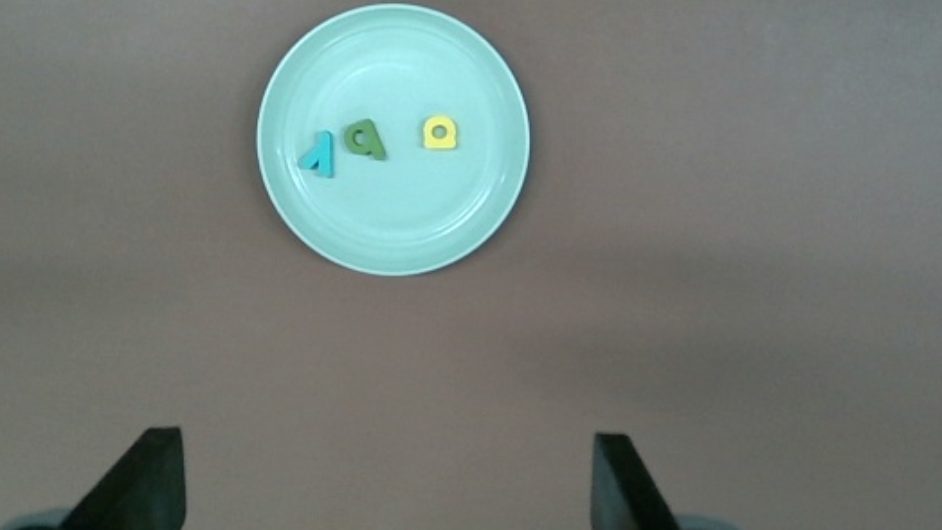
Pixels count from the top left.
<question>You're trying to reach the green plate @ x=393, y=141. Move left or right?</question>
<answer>Hmm, left.</answer>
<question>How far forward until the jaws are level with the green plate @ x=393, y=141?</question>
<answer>I'd say 374 mm.</answer>
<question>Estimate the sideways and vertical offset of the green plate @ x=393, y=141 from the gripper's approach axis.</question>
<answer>You'd move 21 mm left and 56 mm up.</answer>
